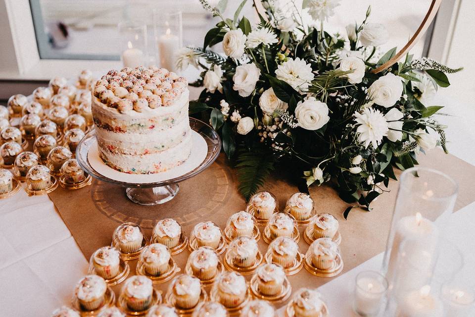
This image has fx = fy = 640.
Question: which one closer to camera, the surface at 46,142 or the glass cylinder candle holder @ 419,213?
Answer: The glass cylinder candle holder @ 419,213.

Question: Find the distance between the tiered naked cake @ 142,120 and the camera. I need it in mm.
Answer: Roughly 1114 millimeters.

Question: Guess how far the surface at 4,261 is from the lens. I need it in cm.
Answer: Roughly 110.5 centimeters.

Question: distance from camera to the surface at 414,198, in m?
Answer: Roughly 0.981 meters.

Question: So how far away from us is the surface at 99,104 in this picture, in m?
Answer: Roughly 1.123 meters.

